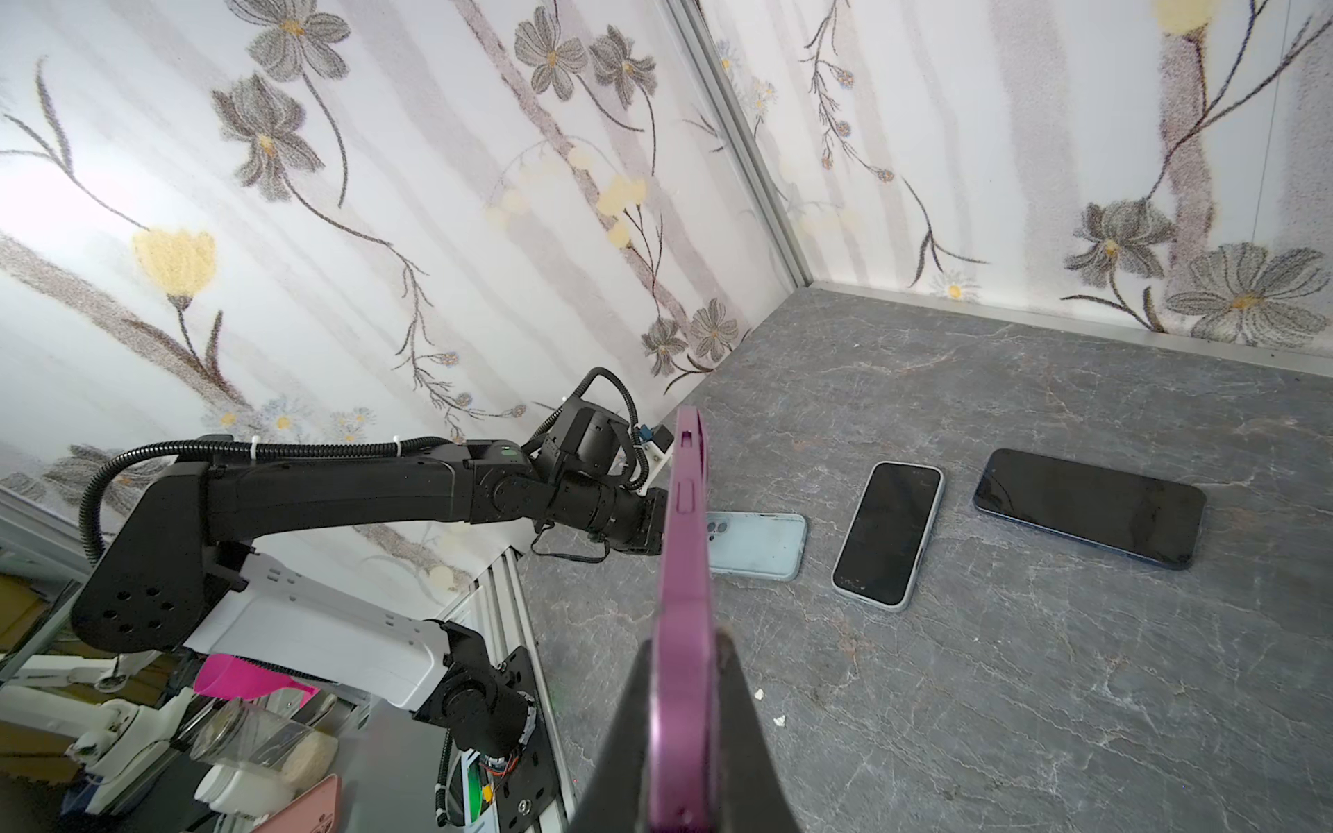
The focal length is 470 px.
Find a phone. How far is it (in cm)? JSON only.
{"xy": [1118, 510], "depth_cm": 38.6}
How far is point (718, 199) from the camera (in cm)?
83.6
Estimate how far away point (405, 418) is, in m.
0.708
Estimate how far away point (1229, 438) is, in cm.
38.5
